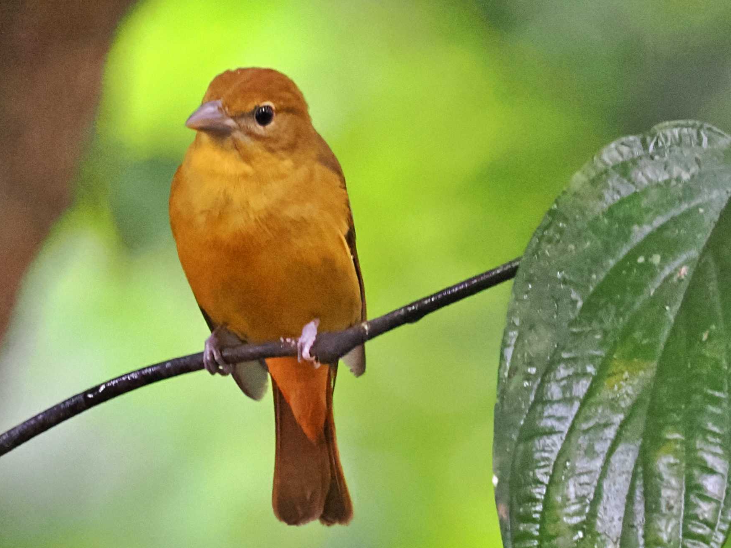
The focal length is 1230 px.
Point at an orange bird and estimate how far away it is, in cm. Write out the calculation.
Position in the image: (273, 267)
Edge pixels: (238, 71), (321, 521)
Apparent size = √((321 − 238)² + (521 − 71)²) = 458 px
Physical size ≈ 15.8 cm
Depth = focal length × physical size / apparent size = 1230 × 15.8 / 458 = 42.4 cm
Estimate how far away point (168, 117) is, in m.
0.471
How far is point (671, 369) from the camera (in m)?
0.300
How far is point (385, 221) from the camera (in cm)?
46.1
